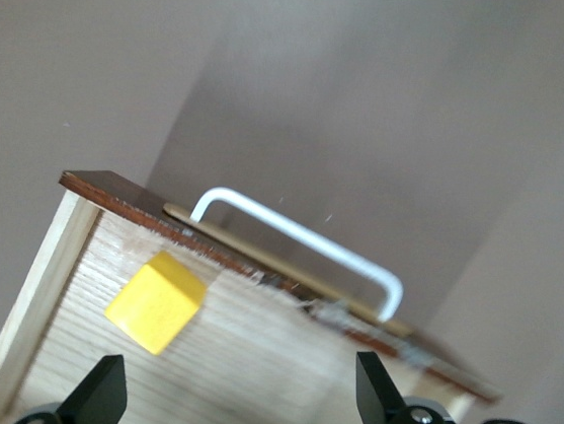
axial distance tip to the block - 11 cm
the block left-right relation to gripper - Left
